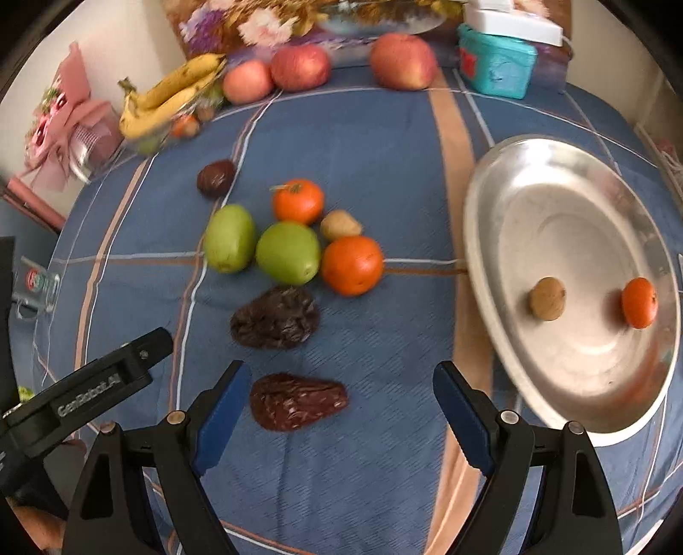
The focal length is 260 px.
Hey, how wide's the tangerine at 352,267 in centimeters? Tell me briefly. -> 3.3cm, roughly.
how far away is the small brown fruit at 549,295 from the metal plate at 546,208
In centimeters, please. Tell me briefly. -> Best guess: 8.5cm.
